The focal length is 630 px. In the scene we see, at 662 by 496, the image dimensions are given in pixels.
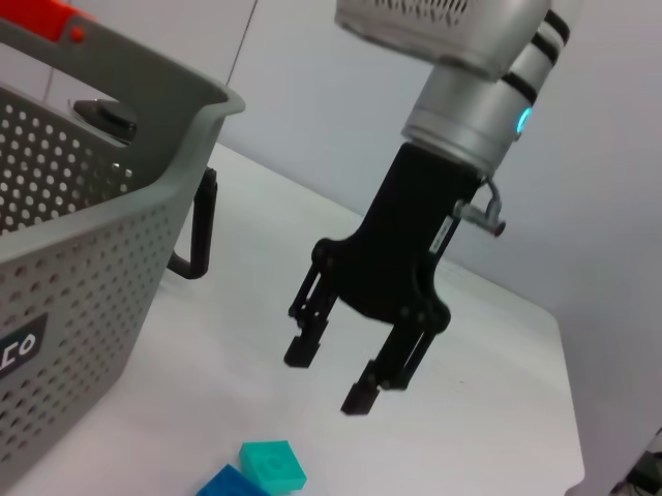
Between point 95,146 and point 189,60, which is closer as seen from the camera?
point 95,146

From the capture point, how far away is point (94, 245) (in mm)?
255

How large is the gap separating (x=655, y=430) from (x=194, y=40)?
0.871 meters

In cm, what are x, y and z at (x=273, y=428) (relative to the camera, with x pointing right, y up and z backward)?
(-3.4, -11.7, -42.1)

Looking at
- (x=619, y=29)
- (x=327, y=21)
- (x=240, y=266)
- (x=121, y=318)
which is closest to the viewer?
(x=121, y=318)

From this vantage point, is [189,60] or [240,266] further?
[189,60]

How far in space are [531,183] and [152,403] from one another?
63.6 cm

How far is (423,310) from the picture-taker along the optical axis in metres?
0.337

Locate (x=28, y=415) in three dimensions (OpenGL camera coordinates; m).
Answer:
(-0.127, -0.070, -0.273)

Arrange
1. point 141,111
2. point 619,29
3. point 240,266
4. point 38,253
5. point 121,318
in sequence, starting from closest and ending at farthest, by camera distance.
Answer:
point 38,253, point 121,318, point 141,111, point 240,266, point 619,29

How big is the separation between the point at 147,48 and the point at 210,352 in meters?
0.217

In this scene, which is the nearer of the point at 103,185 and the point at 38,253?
the point at 38,253

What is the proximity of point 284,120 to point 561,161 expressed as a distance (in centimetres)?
39.5

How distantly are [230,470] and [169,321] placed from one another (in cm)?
15.9

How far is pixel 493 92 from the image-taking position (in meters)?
0.316

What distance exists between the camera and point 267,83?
0.938 metres

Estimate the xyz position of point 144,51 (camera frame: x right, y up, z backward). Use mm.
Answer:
(-105, 118, -372)

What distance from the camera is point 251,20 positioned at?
0.922 m

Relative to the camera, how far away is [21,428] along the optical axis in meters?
0.272

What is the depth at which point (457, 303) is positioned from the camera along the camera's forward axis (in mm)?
773

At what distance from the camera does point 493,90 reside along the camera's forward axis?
316 mm

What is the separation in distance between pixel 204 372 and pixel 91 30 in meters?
0.233

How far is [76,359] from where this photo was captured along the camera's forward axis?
0.292 meters
